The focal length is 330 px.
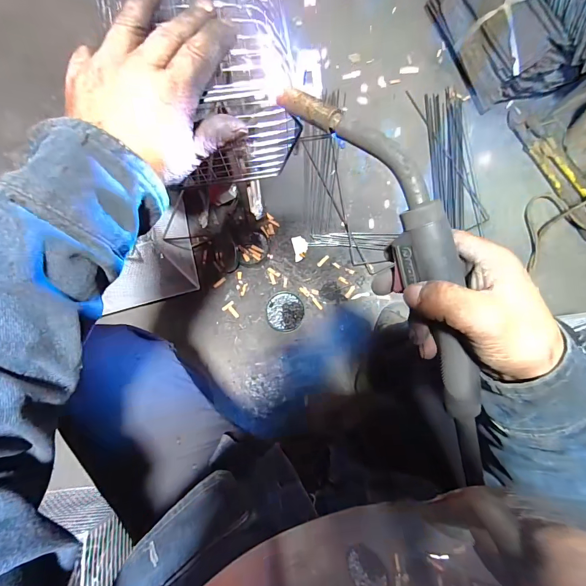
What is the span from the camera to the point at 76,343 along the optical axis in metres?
0.209

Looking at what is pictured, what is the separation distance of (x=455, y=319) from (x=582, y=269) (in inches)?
37.66

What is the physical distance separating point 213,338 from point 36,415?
0.627 m

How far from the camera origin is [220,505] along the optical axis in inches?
9.48

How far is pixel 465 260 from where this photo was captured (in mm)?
220

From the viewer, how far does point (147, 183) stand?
22.5cm

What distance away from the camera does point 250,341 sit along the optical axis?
2.684 ft

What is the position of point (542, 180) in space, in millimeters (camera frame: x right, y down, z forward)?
(690, -309, 895)

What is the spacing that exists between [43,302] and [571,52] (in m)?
1.125

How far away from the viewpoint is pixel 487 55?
2.715 ft

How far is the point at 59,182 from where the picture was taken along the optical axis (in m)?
0.200

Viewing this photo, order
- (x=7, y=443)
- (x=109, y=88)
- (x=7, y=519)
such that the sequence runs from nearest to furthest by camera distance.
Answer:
(x=7, y=519) → (x=7, y=443) → (x=109, y=88)

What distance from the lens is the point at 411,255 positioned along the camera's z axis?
221 millimetres

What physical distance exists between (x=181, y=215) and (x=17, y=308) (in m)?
0.683

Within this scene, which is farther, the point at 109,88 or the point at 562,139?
the point at 562,139

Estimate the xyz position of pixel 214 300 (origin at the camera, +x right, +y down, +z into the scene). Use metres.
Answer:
(-0.199, 0.021, 0.838)

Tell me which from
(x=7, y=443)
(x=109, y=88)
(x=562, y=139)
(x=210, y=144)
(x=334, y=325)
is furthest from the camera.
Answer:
(x=562, y=139)

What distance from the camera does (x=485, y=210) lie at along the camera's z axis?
0.852 metres

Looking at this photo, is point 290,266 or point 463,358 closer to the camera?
point 463,358

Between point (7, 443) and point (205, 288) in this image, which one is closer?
point (7, 443)

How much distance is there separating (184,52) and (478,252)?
23.4 cm

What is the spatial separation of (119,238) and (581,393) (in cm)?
32.7

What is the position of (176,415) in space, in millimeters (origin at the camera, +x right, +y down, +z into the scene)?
(-140, 150, 398)
